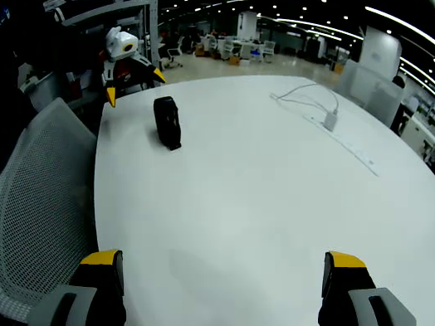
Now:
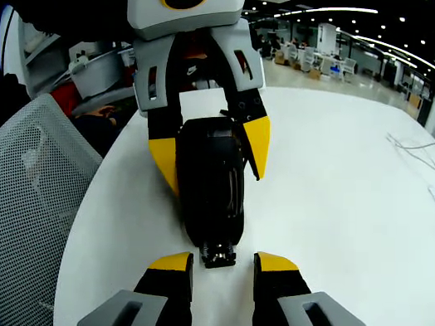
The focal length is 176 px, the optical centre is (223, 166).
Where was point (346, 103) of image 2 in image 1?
[245, 79]
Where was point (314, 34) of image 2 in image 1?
[234, 22]
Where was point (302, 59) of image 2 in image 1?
[222, 48]
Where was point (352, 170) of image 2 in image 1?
[238, 110]
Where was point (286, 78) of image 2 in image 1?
[207, 68]
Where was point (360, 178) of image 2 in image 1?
[243, 112]
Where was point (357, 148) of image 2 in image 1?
[244, 101]
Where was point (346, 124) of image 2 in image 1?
[240, 91]
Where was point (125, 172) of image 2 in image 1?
[120, 133]
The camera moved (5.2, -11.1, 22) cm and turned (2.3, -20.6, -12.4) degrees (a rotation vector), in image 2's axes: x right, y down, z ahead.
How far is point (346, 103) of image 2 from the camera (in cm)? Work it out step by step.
Match in image 1: (245, 79)
Lens distortion: too large to triangulate
Depth ≈ 38.8 cm
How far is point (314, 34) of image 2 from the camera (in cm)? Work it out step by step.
Match in image 1: (234, 22)
Lens distortion: too large to triangulate
Depth ≈ 346.0 cm
